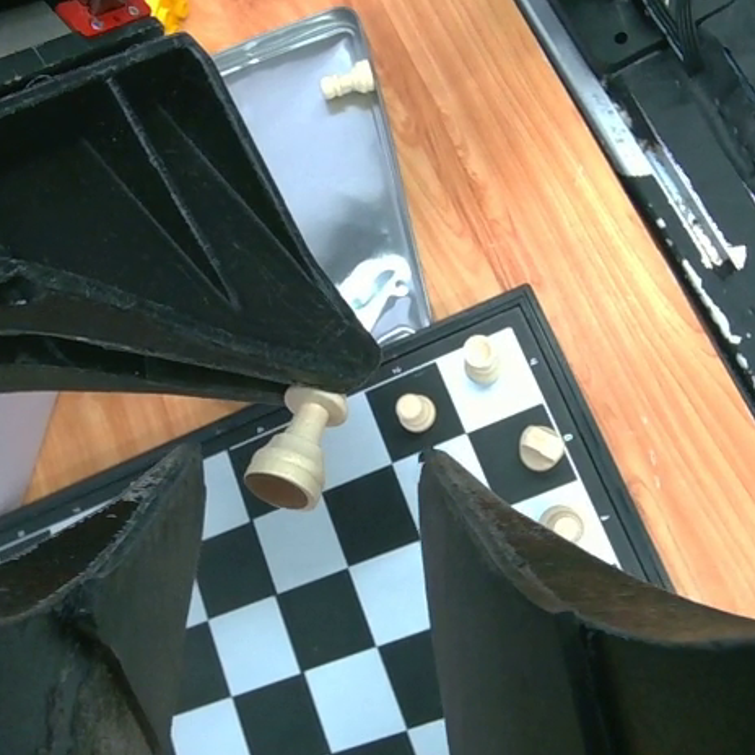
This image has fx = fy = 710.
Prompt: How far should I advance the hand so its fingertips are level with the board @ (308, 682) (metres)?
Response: 0.011 metres

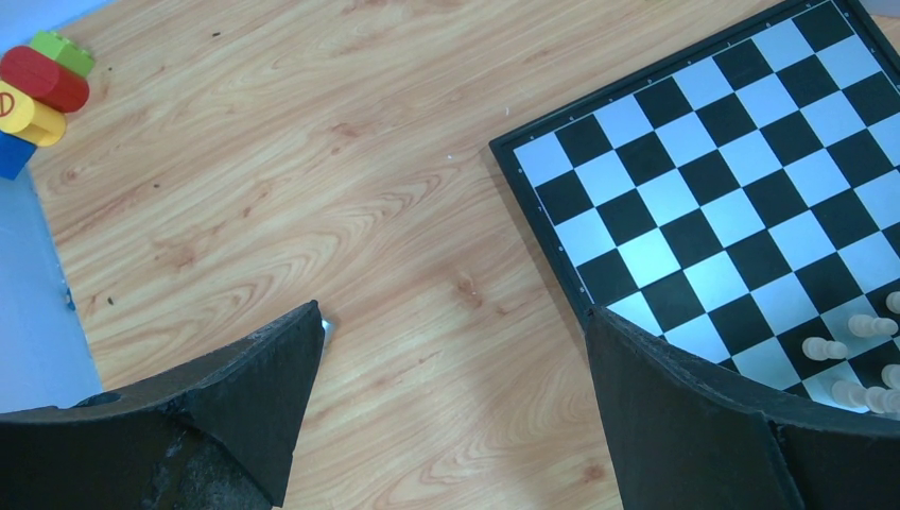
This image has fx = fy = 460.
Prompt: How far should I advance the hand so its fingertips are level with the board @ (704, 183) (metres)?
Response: 0.189 metres

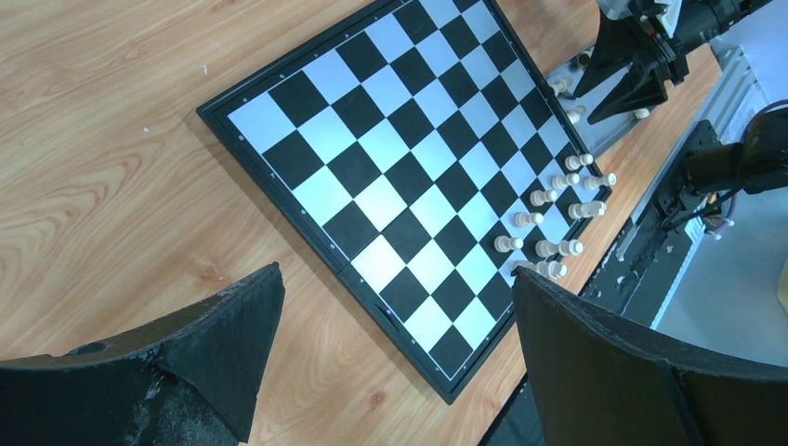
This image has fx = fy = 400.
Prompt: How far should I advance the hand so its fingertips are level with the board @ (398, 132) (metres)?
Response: 0.207 metres

